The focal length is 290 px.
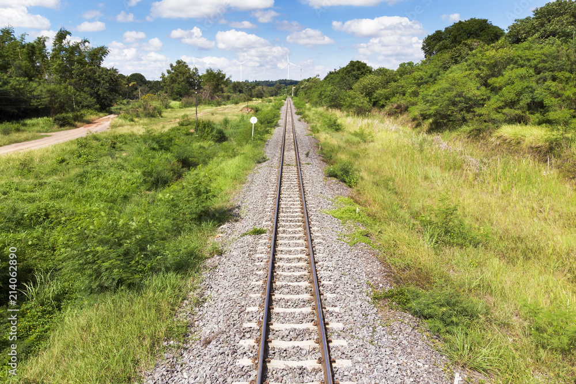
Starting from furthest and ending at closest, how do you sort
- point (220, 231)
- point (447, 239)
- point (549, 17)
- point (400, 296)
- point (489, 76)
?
point (549, 17) > point (489, 76) > point (220, 231) > point (447, 239) > point (400, 296)

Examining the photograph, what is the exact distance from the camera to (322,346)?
13.7 feet

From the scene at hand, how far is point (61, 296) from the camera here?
5.64m

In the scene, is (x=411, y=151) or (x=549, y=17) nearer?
(x=411, y=151)

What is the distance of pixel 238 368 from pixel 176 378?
784mm

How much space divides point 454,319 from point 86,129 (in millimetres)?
36484

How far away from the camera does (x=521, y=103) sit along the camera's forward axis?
15.3m

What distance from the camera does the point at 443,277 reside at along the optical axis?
222 inches

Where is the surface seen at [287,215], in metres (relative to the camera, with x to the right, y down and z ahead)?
(-0.01, 0.70, 8.90)

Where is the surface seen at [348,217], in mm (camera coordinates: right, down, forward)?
(1789, 770, 8688)

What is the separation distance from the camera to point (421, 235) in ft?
23.5

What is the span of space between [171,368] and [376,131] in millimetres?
20158

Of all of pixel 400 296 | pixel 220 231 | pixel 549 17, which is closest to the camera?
pixel 400 296

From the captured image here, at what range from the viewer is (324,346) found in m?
4.12

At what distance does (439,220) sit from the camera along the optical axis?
24.2 feet

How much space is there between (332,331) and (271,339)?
3.10 feet

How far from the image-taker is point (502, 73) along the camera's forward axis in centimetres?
1827

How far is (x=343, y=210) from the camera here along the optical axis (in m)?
9.15

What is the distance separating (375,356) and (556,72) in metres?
19.0

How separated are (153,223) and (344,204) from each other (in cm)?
587

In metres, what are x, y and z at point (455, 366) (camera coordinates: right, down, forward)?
(2.25, 2.35, 3.93)

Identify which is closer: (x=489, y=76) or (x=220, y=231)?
(x=220, y=231)

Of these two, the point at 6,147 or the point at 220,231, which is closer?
the point at 220,231
